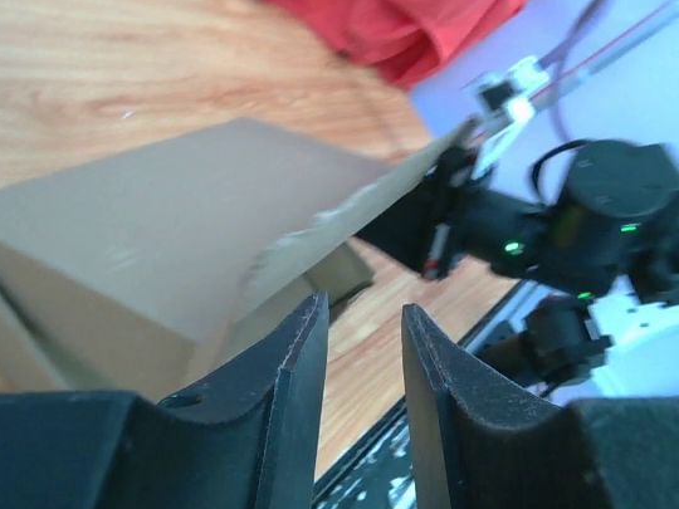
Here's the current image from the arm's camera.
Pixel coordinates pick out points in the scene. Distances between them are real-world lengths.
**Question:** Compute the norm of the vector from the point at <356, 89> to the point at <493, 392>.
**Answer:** 71.4 cm

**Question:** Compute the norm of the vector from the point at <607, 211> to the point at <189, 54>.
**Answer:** 45.4 cm

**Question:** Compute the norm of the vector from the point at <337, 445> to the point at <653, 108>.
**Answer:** 64.1 cm

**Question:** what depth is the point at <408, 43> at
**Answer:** 73.8 cm

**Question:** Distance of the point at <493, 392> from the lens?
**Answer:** 7.6 cm

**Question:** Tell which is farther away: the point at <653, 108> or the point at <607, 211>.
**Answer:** the point at <653, 108>

